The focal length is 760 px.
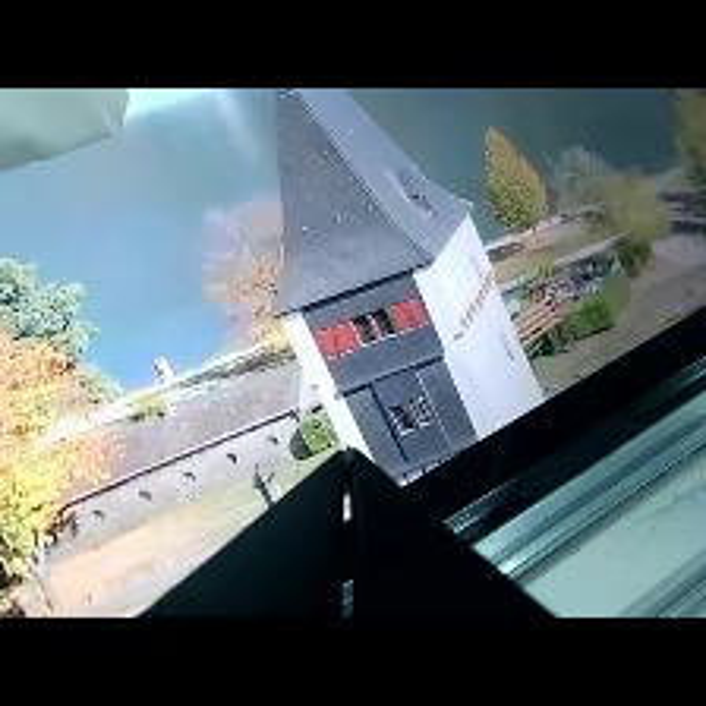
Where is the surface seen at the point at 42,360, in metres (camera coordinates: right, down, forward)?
(-0.158, -0.003, 0.418)

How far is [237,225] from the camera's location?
457 mm

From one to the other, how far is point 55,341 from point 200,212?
112mm

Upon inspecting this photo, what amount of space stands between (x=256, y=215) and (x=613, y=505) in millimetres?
326

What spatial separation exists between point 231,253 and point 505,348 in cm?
19.5

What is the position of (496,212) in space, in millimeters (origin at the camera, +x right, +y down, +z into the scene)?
(114, -105, 518)

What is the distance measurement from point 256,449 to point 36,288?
0.509 ft

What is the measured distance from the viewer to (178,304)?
0.444 meters

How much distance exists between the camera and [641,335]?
0.556 meters

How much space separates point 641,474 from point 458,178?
25.5cm

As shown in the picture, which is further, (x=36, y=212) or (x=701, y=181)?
(x=701, y=181)

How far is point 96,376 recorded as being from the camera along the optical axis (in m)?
0.427

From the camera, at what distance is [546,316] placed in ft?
1.734

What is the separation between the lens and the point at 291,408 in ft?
1.523

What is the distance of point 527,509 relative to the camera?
52.1 cm

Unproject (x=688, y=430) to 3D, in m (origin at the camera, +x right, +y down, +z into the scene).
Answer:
(0.272, 0.049, 0.572)

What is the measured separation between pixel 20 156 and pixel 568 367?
1.237ft

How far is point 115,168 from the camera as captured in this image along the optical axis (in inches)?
17.13

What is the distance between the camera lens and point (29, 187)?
0.419 meters
